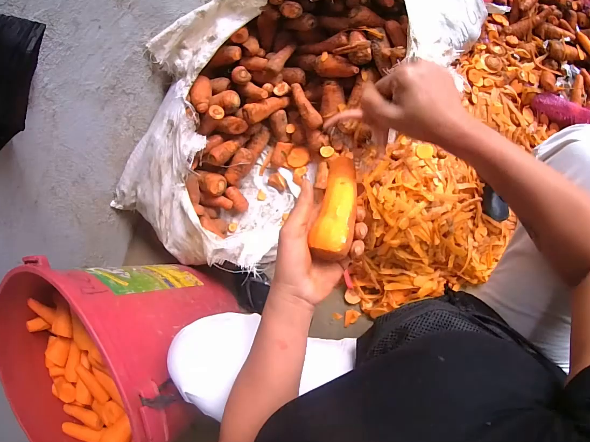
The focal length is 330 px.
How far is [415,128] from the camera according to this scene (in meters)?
0.287

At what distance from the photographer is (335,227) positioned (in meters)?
0.312

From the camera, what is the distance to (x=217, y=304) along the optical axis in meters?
0.749

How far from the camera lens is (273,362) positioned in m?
0.317

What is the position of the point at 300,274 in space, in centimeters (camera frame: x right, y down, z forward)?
(0.5, 5.2, 31.9)

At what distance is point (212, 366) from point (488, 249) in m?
0.683

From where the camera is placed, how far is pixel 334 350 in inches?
17.35

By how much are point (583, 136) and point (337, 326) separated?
726mm

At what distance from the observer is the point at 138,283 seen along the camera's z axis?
1.805ft

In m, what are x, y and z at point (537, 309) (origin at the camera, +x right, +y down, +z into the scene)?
(0.283, 0.095, 0.298)

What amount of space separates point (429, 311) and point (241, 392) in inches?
9.00

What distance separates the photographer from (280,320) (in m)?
0.320

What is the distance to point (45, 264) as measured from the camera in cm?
41.5

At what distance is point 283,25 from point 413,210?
543mm

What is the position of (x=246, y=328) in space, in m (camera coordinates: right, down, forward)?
(-0.064, 0.137, 0.405)

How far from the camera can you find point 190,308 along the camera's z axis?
2.085 feet
